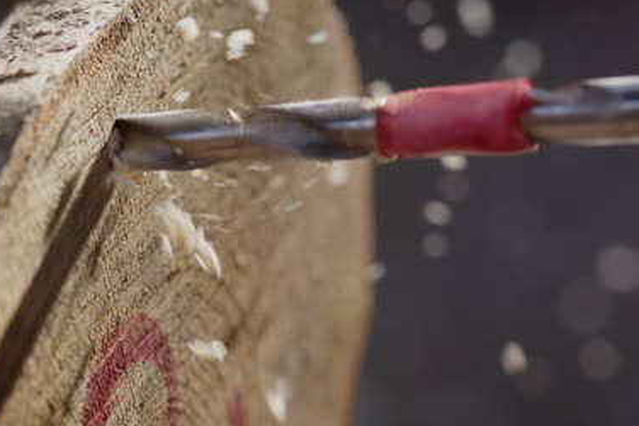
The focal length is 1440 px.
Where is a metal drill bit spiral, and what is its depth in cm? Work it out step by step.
Location: (250, 136)
Opposite edges: (121, 143), (373, 126)
Apparent size = sqrt((373 - 121)**2 + (143 - 126)**2) = 253 px
Real size ~ 5.0 cm
Distance from the camera = focal length * real size / apparent size = 1440 * 5.0 / 253 = 28.5 cm
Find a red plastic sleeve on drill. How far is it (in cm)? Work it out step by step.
Location: (456, 119)
Opposite edges: (378, 128), (532, 104)
Apparent size = sqrt((532 - 378)**2 + (128 - 104)**2) = 156 px
Real size ~ 2.9 cm
Distance from the camera = focal length * real size / apparent size = 1440 * 2.9 / 156 = 26.8 cm
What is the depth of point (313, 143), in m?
0.28
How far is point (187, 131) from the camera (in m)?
0.29
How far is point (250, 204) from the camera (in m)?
0.38
